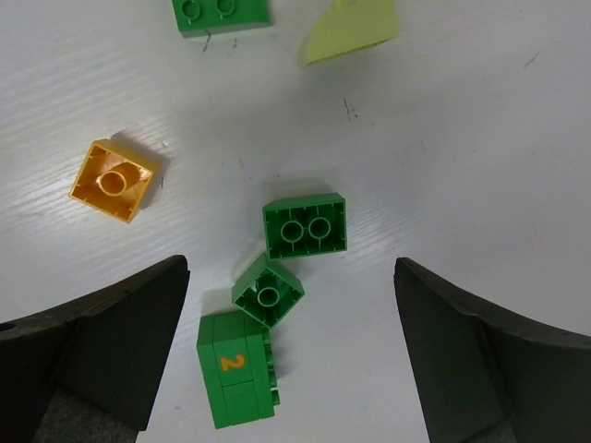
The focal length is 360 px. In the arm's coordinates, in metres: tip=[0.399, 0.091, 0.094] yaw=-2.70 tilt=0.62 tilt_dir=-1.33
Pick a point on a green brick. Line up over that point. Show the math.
Green brick: at (268, 290)
Where the gripper would land: (279, 225)
Error right in the image ≈ -0.008 m
Error up in the image ≈ -0.044 m
Image right, in the arm's axes = (cos(yaw), sin(yaw)) = (cos(-2.70), sin(-2.70)) = (-0.904, -0.427)
Image up, in the arm's axes = (-sin(yaw), cos(yaw)) = (0.427, -0.904)
Move = error right × image right + error up × image up = -0.008 × (-0.904, -0.427) + (-0.044) × (0.427, -0.904) = (-0.012, 0.043) m
Target = tip + move = (0.399, 0.091) + (-0.012, 0.043) = (0.387, 0.134) m
Distance to move = √((-0.012)² + 0.043²) = 0.045 m
Lined up already (within 0.02 m)? 0.045 ≥ 0.02, so no
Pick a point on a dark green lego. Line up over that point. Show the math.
Dark green lego: at (305, 226)
Where the gripper would land: (279, 225)
Error right in the image ≈ 0.015 m
Error up in the image ≈ -0.001 m
Image right, in the arm's axes = (cos(yaw), sin(yaw)) = (cos(-2.70), sin(-2.70)) = (-0.904, -0.427)
Image up, in the arm's axes = (-sin(yaw), cos(yaw)) = (0.427, -0.904)
Move = error right × image right + error up × image up = 0.015 × (-0.904, -0.427) + (-0.001) × (0.427, -0.904) = (-0.014, -0.006) m
Target = tip + move = (0.399, 0.091) + (-0.014, -0.006) = (0.385, 0.085) m
Distance to move = √((-0.014)² + (-0.006)²) = 0.015 m
Lined up already (within 0.02 m)? 0.015 < 0.02, so yes
